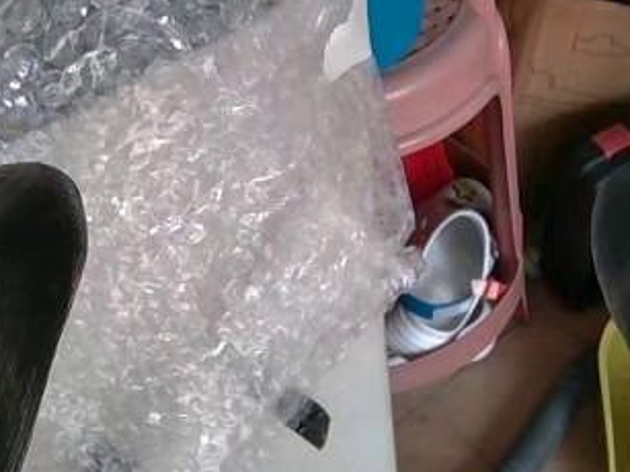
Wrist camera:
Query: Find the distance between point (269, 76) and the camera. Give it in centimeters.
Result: 27.9 cm
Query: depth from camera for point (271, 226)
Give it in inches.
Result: 12.3 in
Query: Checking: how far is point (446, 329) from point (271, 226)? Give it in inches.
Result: 22.7 in
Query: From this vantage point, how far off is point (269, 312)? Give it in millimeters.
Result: 331 mm
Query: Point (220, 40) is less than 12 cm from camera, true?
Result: Nope
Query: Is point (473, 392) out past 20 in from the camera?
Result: Yep
